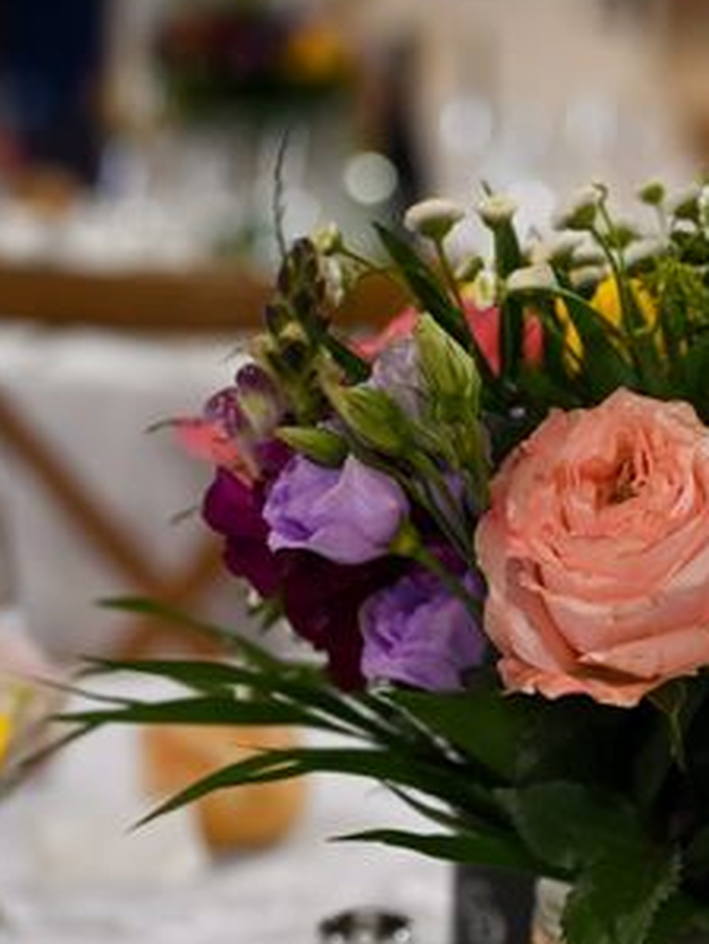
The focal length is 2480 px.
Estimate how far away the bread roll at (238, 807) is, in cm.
134.8
